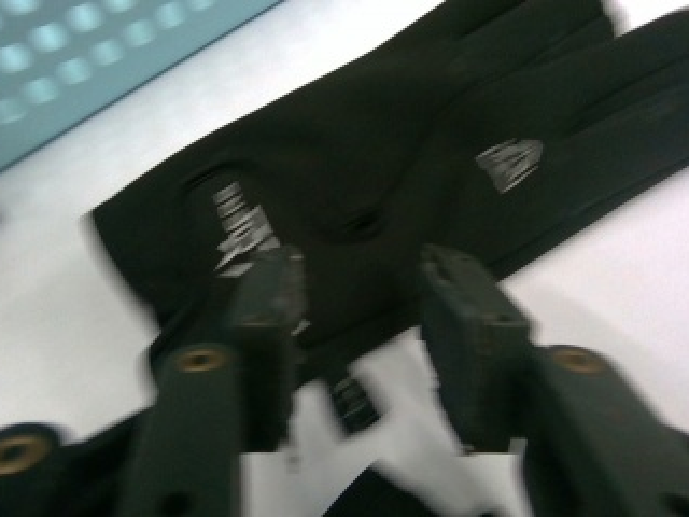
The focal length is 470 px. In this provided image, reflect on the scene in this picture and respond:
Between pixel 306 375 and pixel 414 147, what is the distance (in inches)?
3.04

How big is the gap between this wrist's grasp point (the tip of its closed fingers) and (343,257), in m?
0.02

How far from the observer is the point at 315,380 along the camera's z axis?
0.394 ft

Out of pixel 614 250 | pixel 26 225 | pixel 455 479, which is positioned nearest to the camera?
pixel 455 479

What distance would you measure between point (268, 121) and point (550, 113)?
3.54 inches

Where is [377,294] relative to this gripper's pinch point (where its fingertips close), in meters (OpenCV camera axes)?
(0.006, 0.003, 0.012)

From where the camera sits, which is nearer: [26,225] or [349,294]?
[349,294]

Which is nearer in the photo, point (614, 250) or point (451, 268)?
point (451, 268)

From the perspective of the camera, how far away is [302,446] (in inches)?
5.05

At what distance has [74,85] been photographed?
18.7 centimetres

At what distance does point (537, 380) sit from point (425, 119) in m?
0.10

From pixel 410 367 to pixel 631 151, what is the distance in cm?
9.8

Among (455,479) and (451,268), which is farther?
(455,479)

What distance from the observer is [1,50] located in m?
0.16

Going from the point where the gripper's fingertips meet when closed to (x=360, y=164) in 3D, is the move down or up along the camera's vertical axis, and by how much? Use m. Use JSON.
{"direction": "up", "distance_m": 0.036}

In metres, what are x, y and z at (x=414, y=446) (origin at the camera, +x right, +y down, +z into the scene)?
(0.018, 0.050, 0.125)

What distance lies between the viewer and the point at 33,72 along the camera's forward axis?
6.84 inches

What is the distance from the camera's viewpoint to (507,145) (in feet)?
0.46

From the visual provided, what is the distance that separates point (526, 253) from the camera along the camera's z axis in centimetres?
14.0

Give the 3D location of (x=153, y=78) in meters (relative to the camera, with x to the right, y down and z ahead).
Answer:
(-0.087, -0.082, 0.208)

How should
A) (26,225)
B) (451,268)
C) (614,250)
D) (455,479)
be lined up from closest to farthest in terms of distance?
1. (451,268)
2. (455,479)
3. (614,250)
4. (26,225)

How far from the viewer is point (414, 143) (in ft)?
0.49

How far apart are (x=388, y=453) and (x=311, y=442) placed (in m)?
0.02

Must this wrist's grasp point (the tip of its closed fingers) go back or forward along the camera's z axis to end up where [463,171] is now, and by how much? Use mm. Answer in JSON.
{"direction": "forward", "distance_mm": 25}

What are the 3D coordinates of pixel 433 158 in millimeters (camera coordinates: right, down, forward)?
(27, -30, 144)

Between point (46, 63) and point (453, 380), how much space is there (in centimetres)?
19.1

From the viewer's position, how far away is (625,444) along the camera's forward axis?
0.177ft
